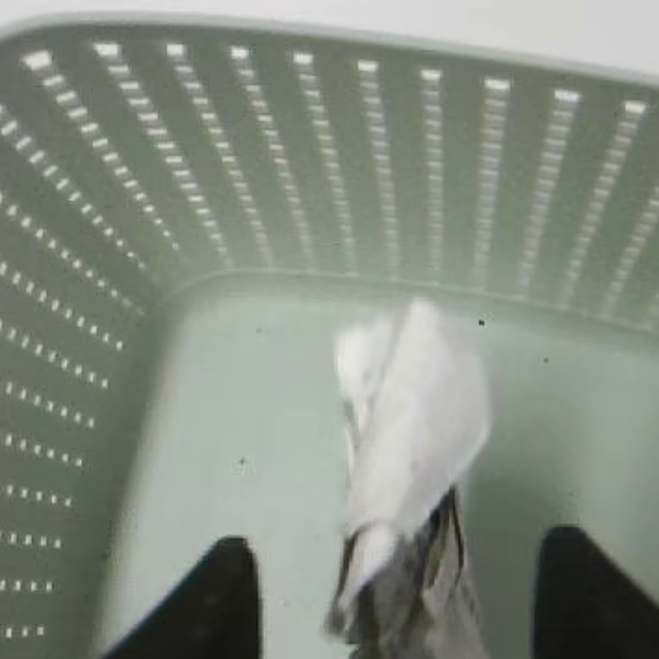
Pointing the fingers straight at the basket @ [554, 167] calls for a shift of 29 millimeters to the right and 45 millimeters up.
The approach depth from the fingertips to the basket @ [554, 167] is about 68 millimeters.
